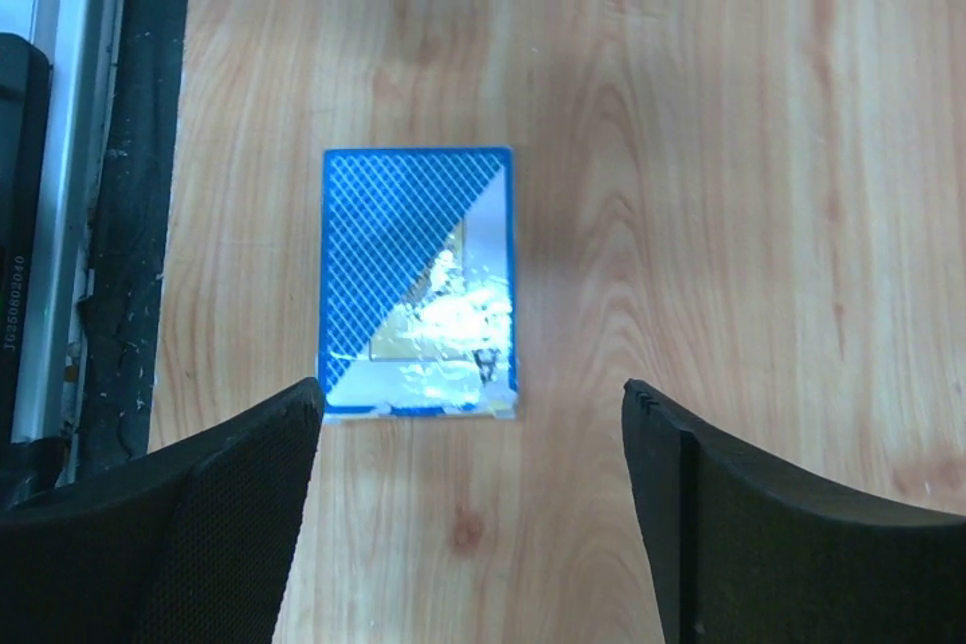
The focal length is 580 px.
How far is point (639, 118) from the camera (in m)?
0.220
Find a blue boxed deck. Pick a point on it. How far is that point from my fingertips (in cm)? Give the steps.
Where the fingertips would meet: at (473, 395), depth: about 14.9 cm
Blue boxed deck: at (416, 358), depth: about 18.9 cm
Forward = object depth - fingertip depth = 18.9 - 14.9 = 4.0 cm
Right of the fingertips: about -2.0 cm
Down from the fingertips: about -0.7 cm
Total distance = sqrt(forward^2 + right^2 + down^2) = sqrt(4.0^2 + (-2.0)^2 + (-0.7)^2) = 4.5 cm
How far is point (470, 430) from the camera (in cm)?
20.7
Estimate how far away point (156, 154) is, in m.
0.236
